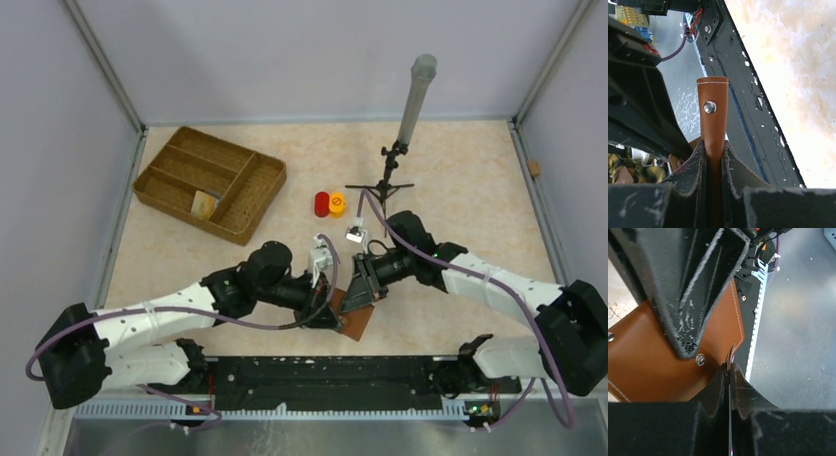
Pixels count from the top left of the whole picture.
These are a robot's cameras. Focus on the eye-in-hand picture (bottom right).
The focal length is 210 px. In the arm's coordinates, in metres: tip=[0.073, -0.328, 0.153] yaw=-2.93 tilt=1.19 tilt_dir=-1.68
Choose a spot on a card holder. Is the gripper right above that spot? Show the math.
Card holder: at (639, 370)
Spot straight below the gripper: (660, 375)
Error right in the image: about -0.062 m
Error up in the image: about -0.005 m, after correcting for the viewing angle (in raw pixels, the point is above the landing spot)
Image right, in the arm's axes = (cos(yaw), sin(yaw)) = (cos(-2.93), sin(-2.93)) = (-0.978, -0.210)
Image up, in the arm's axes = (-sin(yaw), cos(yaw)) = (0.210, -0.978)
Move = error right * image right + error up * image up = -0.062 * (-0.978, -0.210) + (-0.005) * (0.210, -0.978) = (0.060, 0.018) m
New position = tip + move = (0.073, -0.328) + (0.060, 0.018) = (0.133, -0.310) m
Length of the move = sqrt(0.060^2 + 0.018^2) = 0.063 m
Lined up (within 0.02 m)? 0.063 >= 0.02, so no
